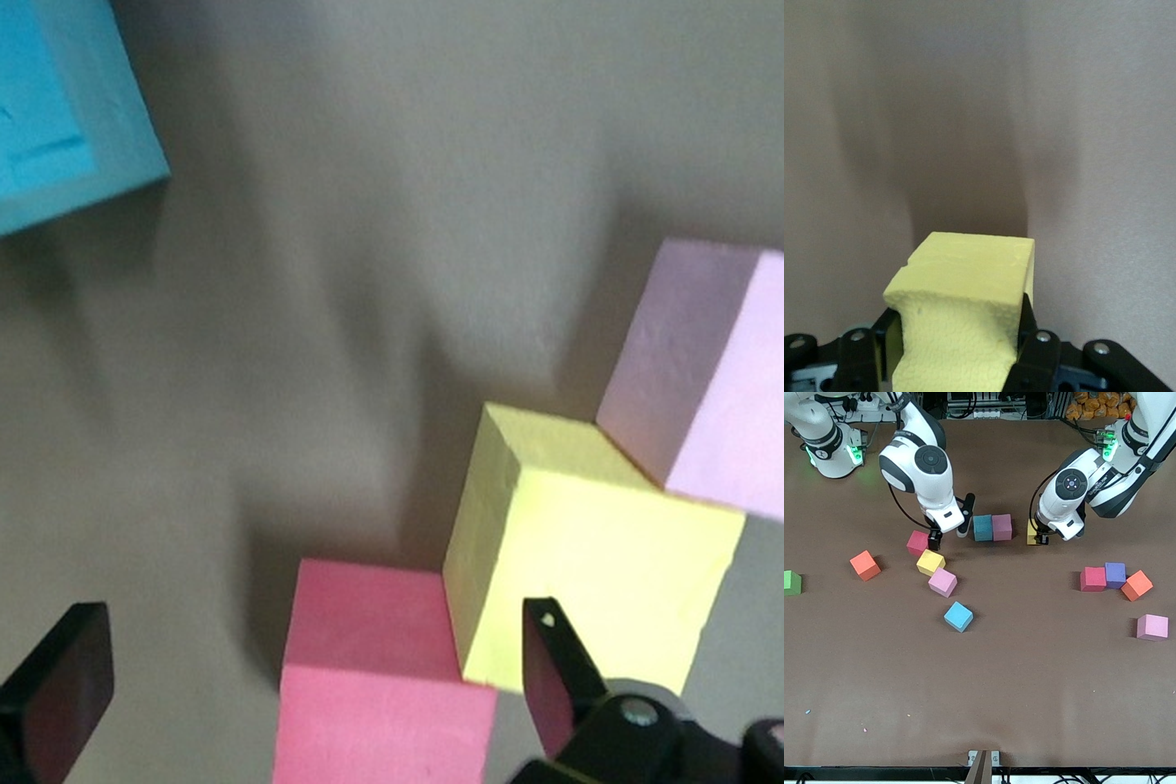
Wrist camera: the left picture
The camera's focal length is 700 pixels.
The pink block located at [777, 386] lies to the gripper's right.
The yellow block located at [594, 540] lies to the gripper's right.
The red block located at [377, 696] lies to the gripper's right.
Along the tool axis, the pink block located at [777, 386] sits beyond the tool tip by 0.4 in.
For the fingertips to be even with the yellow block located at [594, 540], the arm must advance 0.6 in.
